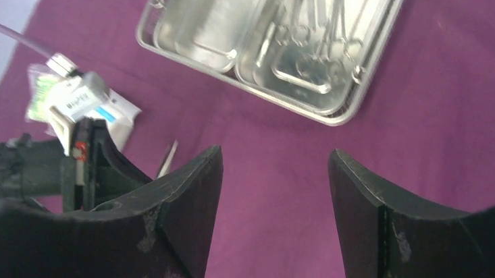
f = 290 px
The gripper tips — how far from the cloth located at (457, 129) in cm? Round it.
29
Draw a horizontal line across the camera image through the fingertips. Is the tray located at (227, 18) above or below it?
above
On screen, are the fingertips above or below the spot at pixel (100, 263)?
above
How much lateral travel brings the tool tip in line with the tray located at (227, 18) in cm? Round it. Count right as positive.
-8
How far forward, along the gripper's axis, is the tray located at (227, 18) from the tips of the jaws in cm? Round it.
34
